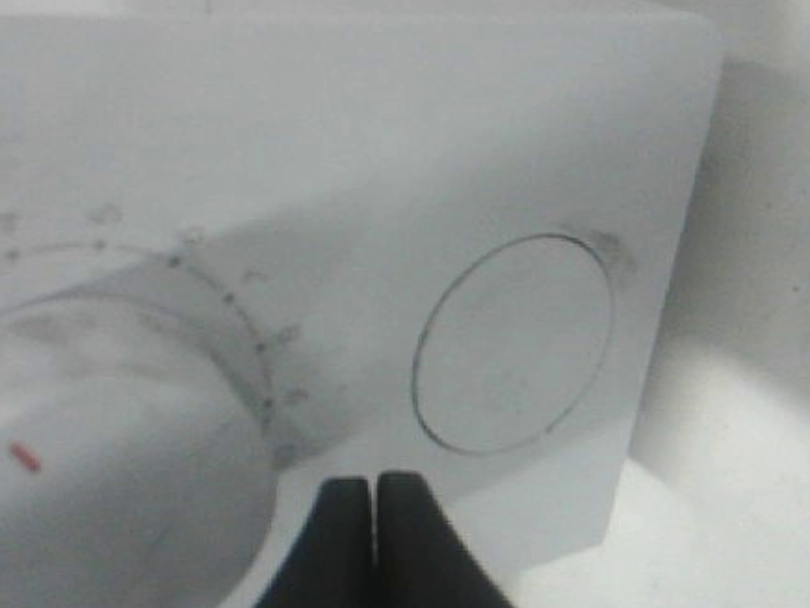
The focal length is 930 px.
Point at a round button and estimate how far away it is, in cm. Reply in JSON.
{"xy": [515, 337], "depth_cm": 13.1}
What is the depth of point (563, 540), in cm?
16.0
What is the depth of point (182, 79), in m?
0.093
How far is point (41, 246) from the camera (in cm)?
9.3
